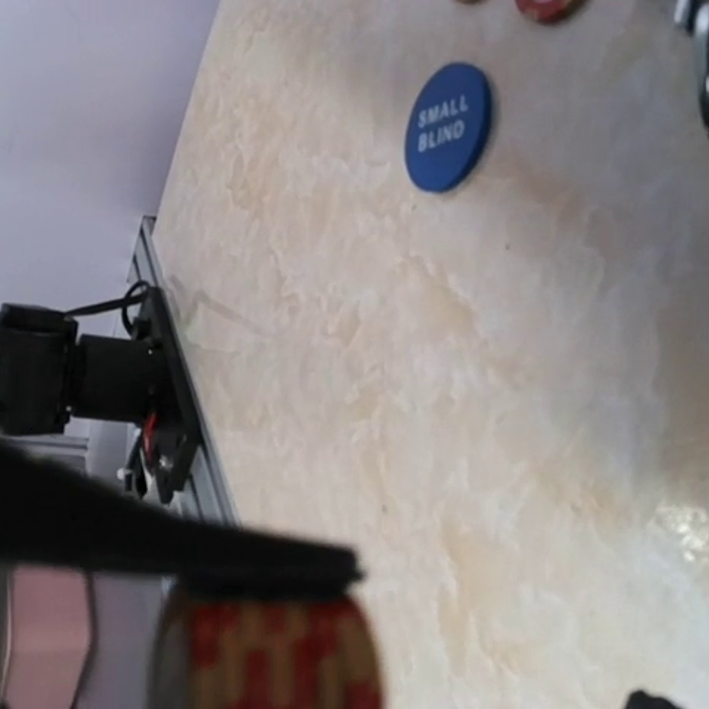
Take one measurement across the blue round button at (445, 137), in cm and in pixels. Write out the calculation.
Physical size ≈ 4.7 cm
Edges: (433, 190), (464, 64)
Size in the image = √((464 - 433)² + (190 - 64)²) = 130 px
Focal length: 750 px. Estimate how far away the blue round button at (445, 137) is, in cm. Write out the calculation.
Depth = focal length · physical size / size in the image = 750 · 4.7 / 130 = 27.1 cm
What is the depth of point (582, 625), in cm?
18.1
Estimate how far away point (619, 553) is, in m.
0.174
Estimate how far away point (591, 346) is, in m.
0.192
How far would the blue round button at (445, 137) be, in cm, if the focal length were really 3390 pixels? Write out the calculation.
Depth = focal length · physical size / size in the image = 3390 · 4.7 / 130 = 122.6 cm
